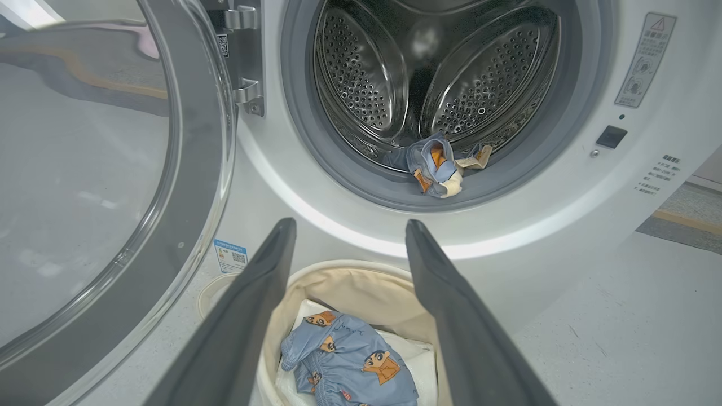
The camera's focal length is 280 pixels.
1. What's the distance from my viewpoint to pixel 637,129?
Roughly 10.9 inches from the viewpoint.
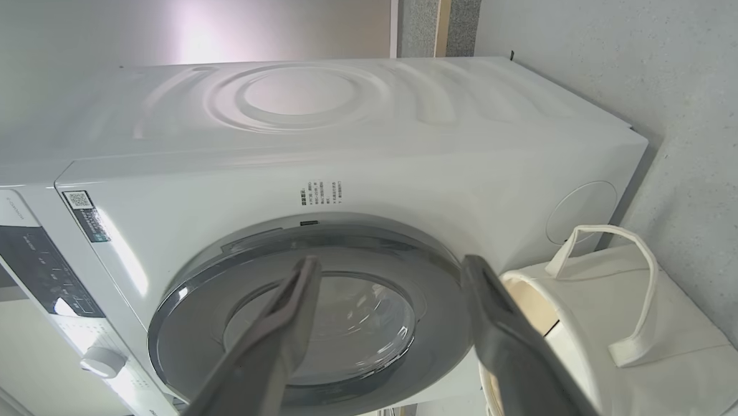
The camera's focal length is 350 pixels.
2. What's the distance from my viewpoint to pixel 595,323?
Roughly 14.5 inches from the viewpoint.
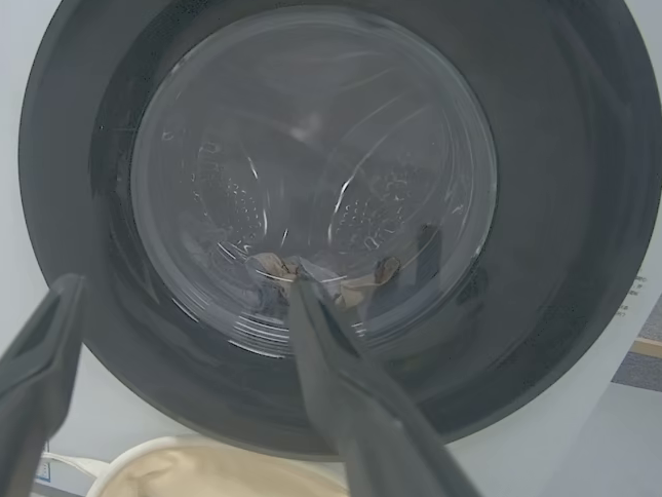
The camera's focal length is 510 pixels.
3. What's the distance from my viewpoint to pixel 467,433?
Roughly 18.6 inches from the viewpoint.
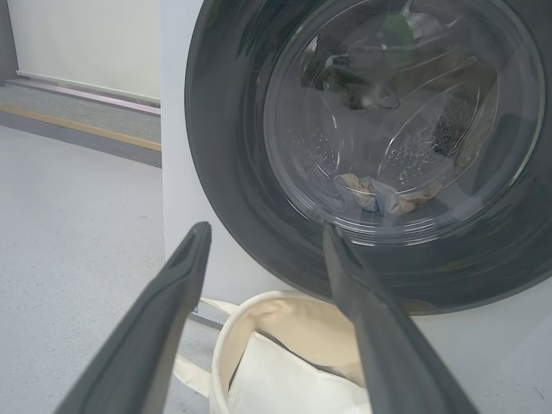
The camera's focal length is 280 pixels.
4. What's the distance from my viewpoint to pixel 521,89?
Roughly 11.1 inches from the viewpoint.
